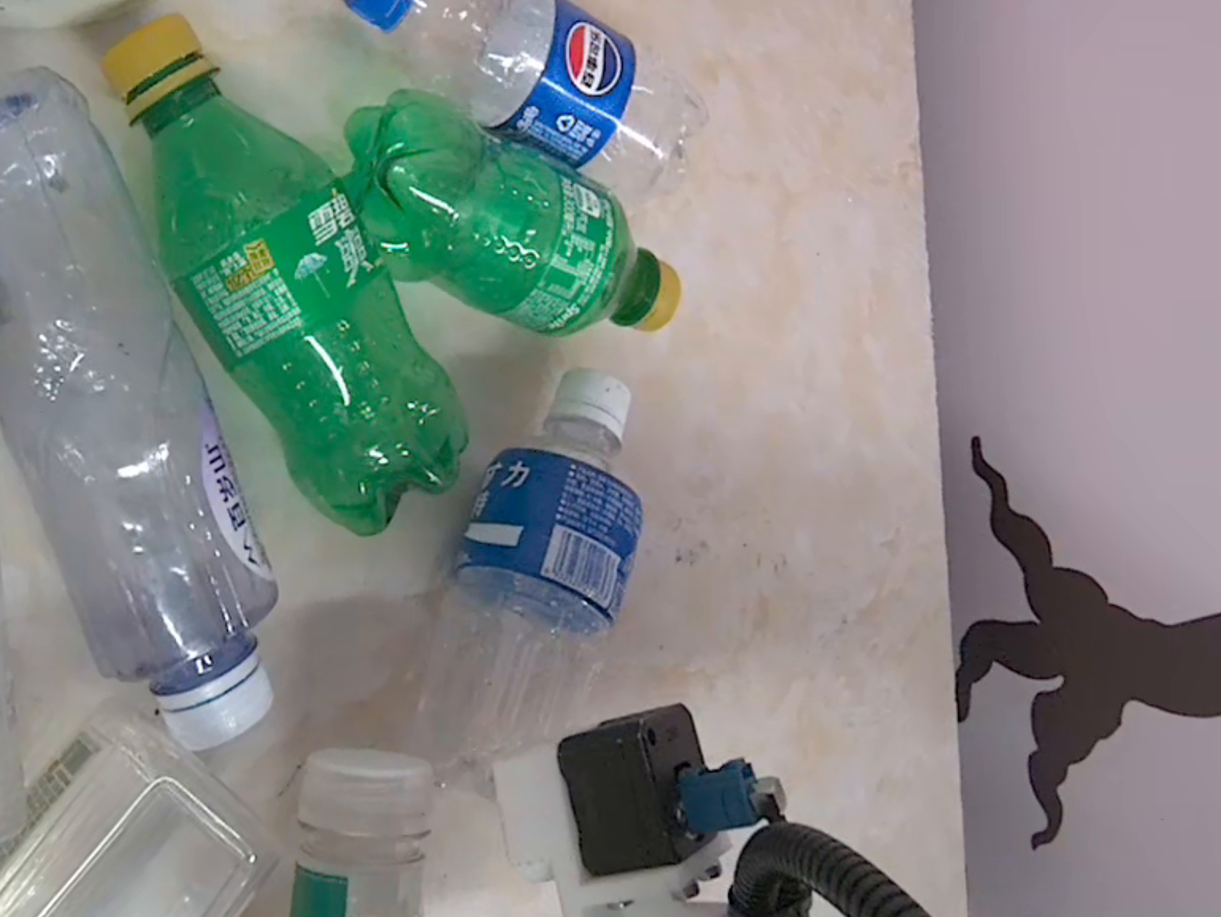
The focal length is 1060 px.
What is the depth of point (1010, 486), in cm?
72.5
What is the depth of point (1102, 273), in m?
0.684
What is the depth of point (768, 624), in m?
0.555
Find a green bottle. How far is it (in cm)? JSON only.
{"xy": [486, 222], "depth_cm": 37.6}
